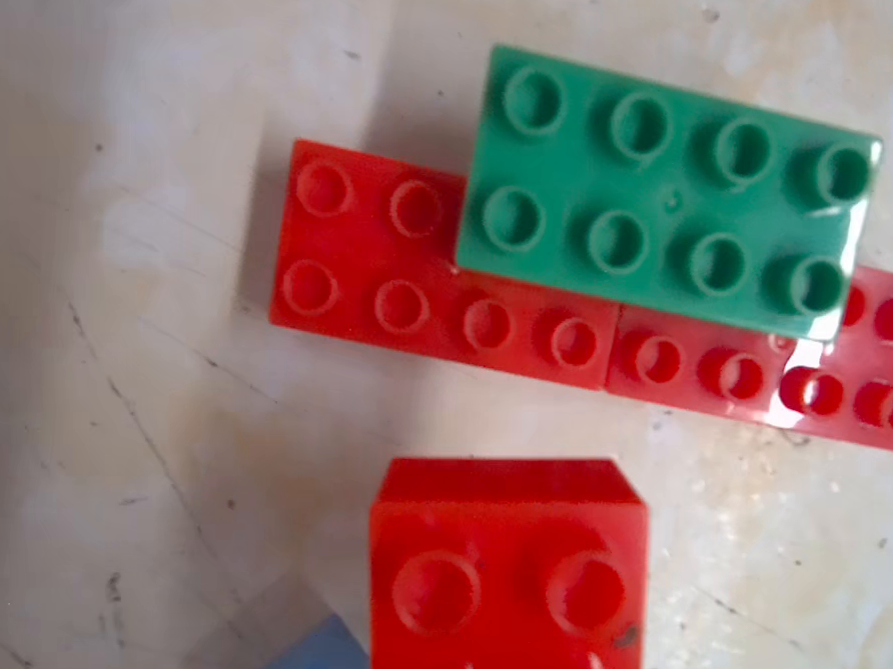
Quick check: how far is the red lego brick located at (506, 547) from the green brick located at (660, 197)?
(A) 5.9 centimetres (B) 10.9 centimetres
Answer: A
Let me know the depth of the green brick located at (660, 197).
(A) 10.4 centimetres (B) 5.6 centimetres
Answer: A
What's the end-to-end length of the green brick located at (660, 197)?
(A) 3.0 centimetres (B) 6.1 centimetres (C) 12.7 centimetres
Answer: B
